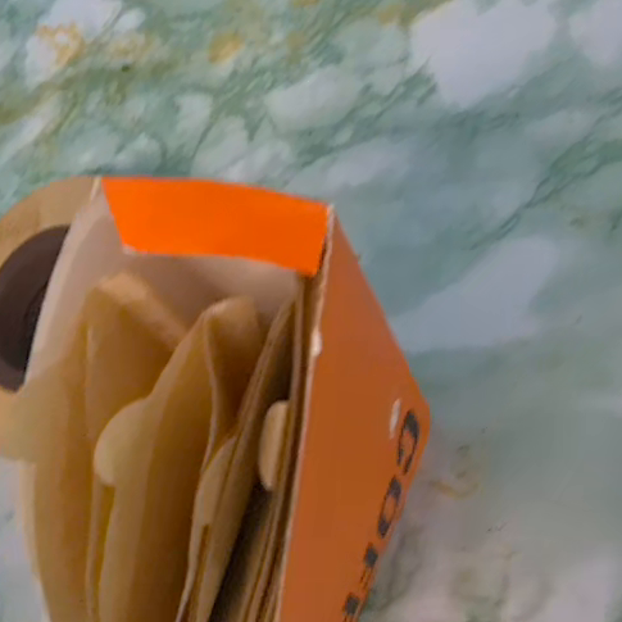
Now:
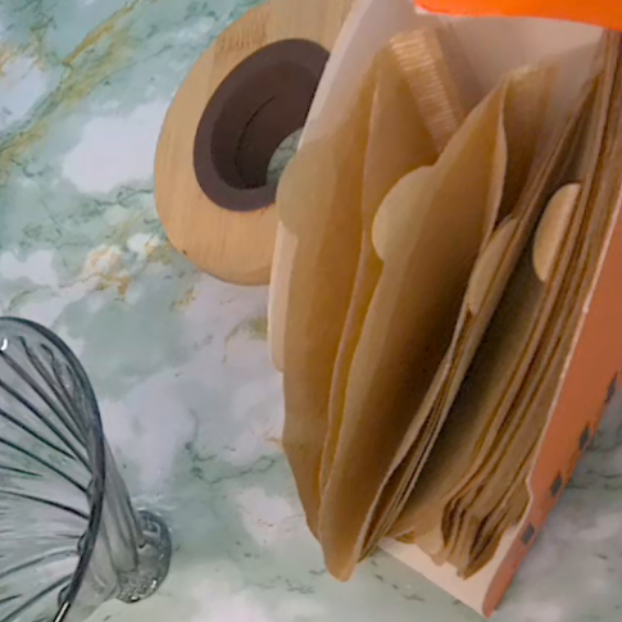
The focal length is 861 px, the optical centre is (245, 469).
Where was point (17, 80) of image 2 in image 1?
out of view
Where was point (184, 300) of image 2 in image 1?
out of view
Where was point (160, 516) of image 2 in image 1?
out of view
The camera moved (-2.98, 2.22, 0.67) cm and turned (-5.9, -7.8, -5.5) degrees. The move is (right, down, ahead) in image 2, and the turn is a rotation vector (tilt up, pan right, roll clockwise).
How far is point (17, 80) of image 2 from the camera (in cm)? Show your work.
In image 1: out of view, so can't triangulate
Depth by eye ~ 43.1 cm
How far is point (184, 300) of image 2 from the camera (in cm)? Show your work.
In image 1: out of view, so can't triangulate
Depth by eye ~ 33.6 cm
